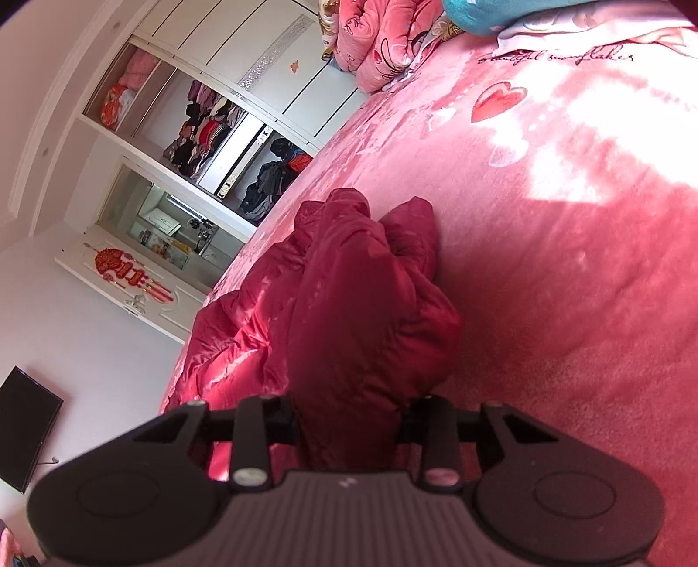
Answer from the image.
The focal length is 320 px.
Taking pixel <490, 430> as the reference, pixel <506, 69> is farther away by 0.240 m.
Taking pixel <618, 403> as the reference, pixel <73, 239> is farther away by 2.062 m.
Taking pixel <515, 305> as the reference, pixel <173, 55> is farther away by 1.383 m.
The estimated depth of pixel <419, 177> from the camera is 0.351 m.
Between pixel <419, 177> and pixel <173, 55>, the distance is 2.432 m.
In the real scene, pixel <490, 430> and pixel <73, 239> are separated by 3.361 m, point to point.
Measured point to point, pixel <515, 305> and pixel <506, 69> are 0.368 m apart.
